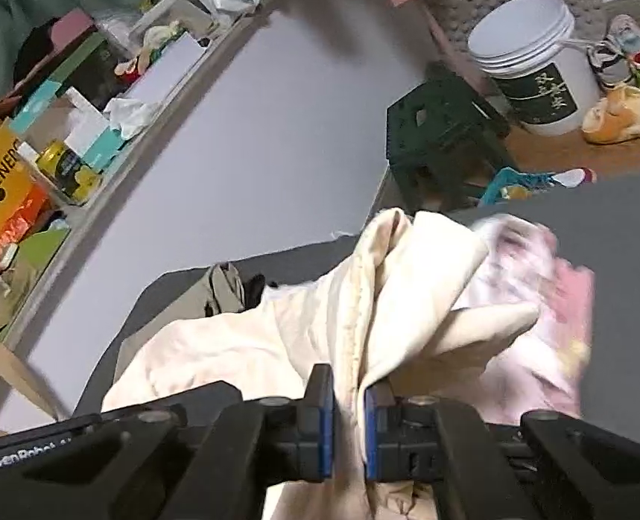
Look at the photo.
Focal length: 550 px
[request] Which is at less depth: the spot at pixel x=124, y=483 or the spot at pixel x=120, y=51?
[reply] the spot at pixel x=124, y=483
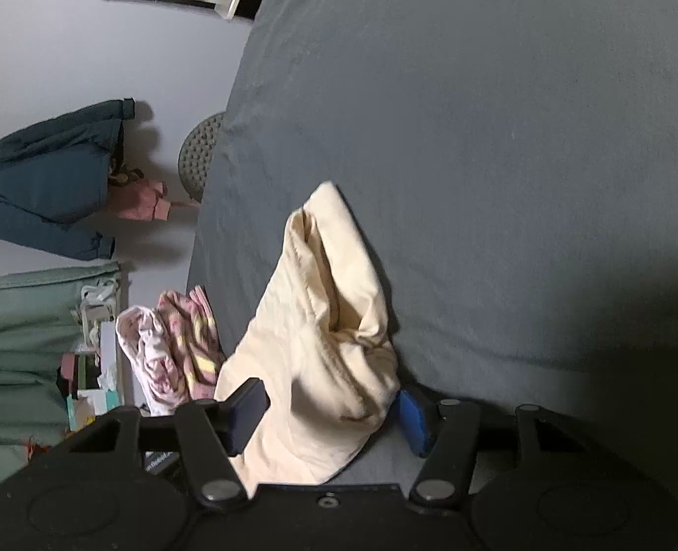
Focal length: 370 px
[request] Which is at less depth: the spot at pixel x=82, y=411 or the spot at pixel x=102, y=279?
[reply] the spot at pixel x=82, y=411
